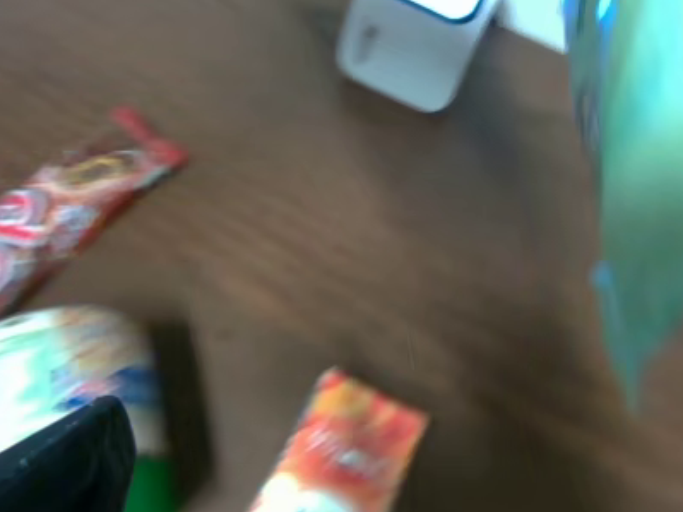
Can you tell how far the surface at (329,180) is from the camera, in centimeters? Round it. -> 36
what depth is the surface at (106,9) at
I need it in centimeters. Round it. -> 41
Tell me the distance between the surface at (77,357) and the surface at (591,312). I need it in centimeters. Round it. -> 28
If you measured straight from the surface at (379,2) to the surface at (387,172) with a ruler, what would you get, in centimeters? Round it. -> 11
Determine whether the surface at (77,357) or the surface at (591,312) is closer to the camera. -> surface at (77,357)
distance from camera to the surface at (206,93), in centimeters? Round it. -> 38
Let me know the depth of the surface at (387,172). I need it in centimeters. Round it. -> 37
Determine the distance from the surface at (329,180) to the surface at (206,93). I need it in centimeters. Round it. -> 11
